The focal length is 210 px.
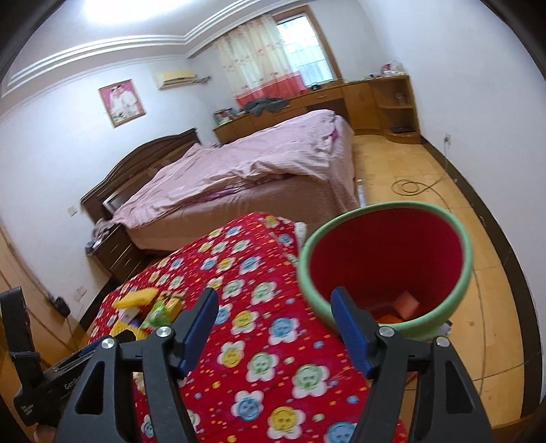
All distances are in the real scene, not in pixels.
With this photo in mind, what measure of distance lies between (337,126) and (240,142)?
1097 millimetres

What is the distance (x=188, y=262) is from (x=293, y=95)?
10.988 ft

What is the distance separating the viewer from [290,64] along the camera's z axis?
96.33 inches

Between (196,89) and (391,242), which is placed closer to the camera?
(391,242)

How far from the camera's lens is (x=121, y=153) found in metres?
1.876

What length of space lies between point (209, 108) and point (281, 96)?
1383mm

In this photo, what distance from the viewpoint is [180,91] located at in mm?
2611

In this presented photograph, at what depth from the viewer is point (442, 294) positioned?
260mm

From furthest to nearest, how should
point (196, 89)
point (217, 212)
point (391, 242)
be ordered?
point (196, 89) → point (217, 212) → point (391, 242)

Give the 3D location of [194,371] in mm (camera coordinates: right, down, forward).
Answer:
(-104, 179, 221)

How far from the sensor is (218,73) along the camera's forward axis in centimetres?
287.3

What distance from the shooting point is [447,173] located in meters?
1.205

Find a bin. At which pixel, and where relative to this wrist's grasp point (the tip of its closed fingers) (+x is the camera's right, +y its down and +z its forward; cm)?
(386, 269), offset (22.5, 3.0, 24.7)

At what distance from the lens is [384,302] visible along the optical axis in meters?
0.398

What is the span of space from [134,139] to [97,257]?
1.568 m

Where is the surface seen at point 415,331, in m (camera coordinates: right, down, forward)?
(0.139, 0.093, 0.156)

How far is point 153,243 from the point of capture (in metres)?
1.575

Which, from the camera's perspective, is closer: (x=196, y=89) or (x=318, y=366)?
(x=318, y=366)
